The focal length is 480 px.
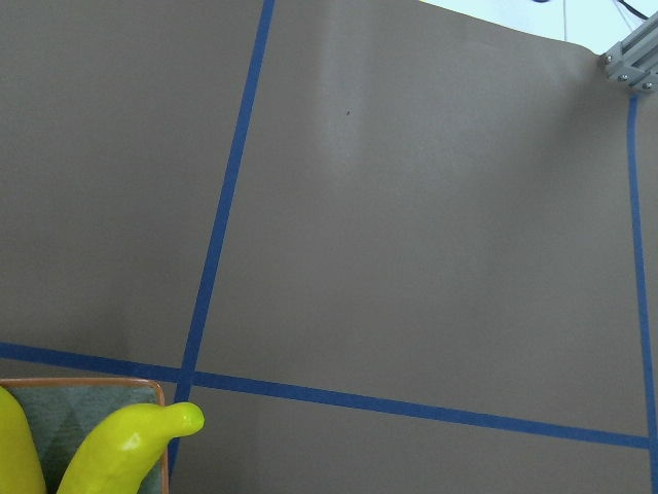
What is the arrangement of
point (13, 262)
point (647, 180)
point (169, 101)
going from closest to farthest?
point (13, 262) < point (169, 101) < point (647, 180)

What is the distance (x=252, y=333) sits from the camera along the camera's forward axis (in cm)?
36.3

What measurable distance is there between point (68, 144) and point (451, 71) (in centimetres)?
35.3

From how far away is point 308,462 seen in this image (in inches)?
13.67

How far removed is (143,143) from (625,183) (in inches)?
18.22

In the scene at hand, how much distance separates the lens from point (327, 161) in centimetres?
41.6

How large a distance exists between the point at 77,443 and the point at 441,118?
15.37 inches

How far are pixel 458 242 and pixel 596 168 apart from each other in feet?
0.60

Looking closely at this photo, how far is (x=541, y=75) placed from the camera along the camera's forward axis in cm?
49.8

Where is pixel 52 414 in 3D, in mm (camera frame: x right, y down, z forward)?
(-159, 95, 274)

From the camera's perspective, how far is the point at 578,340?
424mm

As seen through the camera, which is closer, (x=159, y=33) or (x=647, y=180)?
(x=159, y=33)

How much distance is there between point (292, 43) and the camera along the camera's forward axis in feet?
1.44

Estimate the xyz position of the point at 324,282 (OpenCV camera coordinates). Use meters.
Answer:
(-0.004, 0.027, 0.387)

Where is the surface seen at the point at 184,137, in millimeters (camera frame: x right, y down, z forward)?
(-119, -92, 393)

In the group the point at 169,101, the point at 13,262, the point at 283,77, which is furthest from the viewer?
the point at 283,77

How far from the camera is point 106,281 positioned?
35.0cm

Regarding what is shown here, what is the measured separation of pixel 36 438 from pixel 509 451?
337 millimetres

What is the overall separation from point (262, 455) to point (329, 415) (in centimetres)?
5.6

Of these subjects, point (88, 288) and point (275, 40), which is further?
point (275, 40)

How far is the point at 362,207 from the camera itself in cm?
41.2

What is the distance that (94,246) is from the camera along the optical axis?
0.35 metres

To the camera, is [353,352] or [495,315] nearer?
[353,352]
